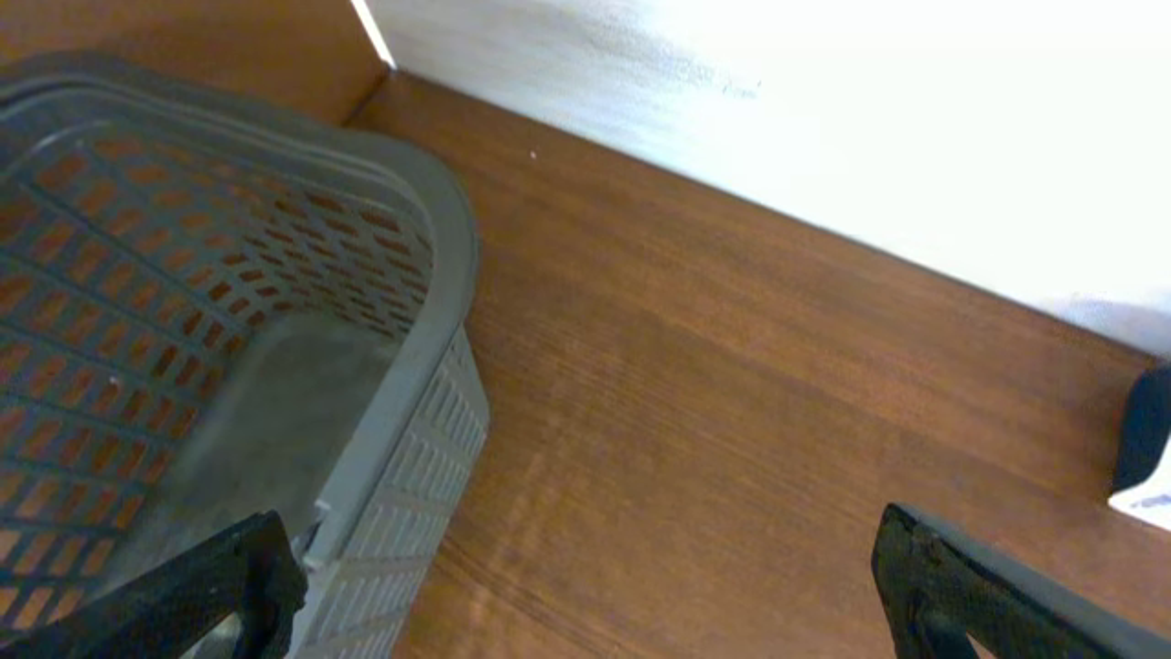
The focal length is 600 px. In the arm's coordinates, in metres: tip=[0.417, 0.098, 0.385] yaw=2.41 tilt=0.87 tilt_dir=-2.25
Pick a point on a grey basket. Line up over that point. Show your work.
Grey basket: at (242, 248)
Where the gripper would land: (616, 578)
Gap right in the image ≈ -0.274 m
Gap up in the image ≈ 0.224 m
Image right, in the arm's axes = (cos(yaw), sin(yaw)) = (cos(2.41), sin(2.41)) = (-0.744, 0.668)
Image up, in the arm's axes = (-sin(yaw), cos(yaw)) = (-0.668, -0.744)
Move = gap right × image right + gap up × image up = -0.274 × (-0.744, 0.668) + 0.224 × (-0.668, -0.744) = (0.054, -0.350) m
New position = tip + move = (0.417, 0.098) + (0.054, -0.350) = (0.471, -0.252) m
Length of the move = √(0.054² + (-0.350)²) = 0.354 m
Lined up already (within 0.02 m)? 0.354 ≥ 0.02, so no
